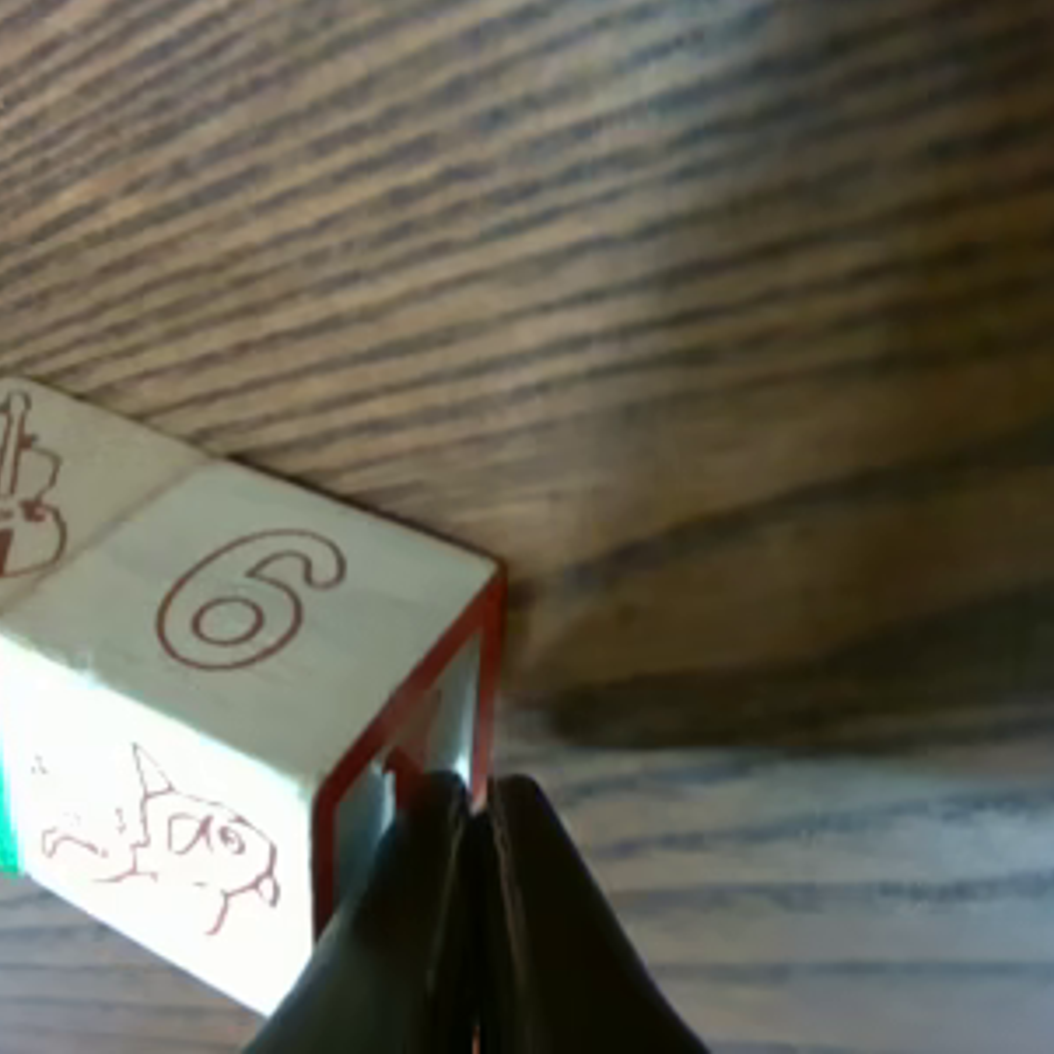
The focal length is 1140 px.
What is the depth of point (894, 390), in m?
0.074
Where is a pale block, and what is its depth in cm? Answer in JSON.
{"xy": [257, 646], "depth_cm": 8.8}
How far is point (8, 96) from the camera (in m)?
0.101
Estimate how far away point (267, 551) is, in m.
0.097
